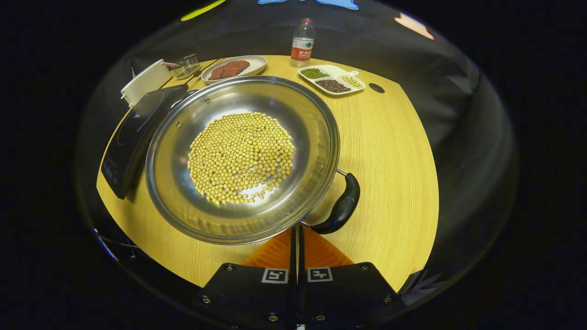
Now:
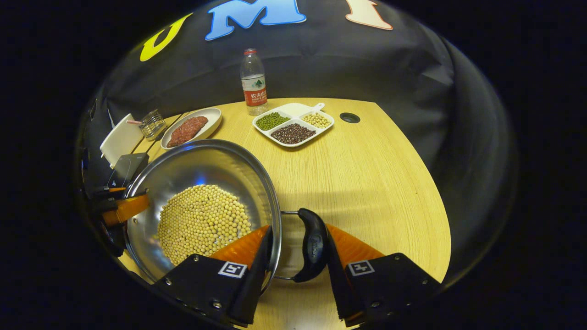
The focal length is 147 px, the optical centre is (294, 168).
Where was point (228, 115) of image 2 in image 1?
[270, 63]
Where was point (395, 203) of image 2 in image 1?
[402, 152]
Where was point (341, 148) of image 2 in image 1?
[368, 106]
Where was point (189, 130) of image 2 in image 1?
[233, 69]
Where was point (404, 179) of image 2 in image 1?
[411, 141]
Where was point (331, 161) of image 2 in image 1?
[361, 112]
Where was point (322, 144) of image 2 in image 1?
[354, 99]
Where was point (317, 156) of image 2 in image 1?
[350, 106]
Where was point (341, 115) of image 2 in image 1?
[370, 84]
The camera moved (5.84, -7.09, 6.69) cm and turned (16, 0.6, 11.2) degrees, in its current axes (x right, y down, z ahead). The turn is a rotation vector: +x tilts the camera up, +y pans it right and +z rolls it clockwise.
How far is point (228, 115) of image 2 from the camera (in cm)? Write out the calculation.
Match in image 1: (270, 63)
Lens distortion: too large to triangulate
Depth: about 41.0 cm
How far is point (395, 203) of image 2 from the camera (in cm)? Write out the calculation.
Match in image 1: (402, 152)
Lens distortion: too large to triangulate
Depth: about 18.2 cm
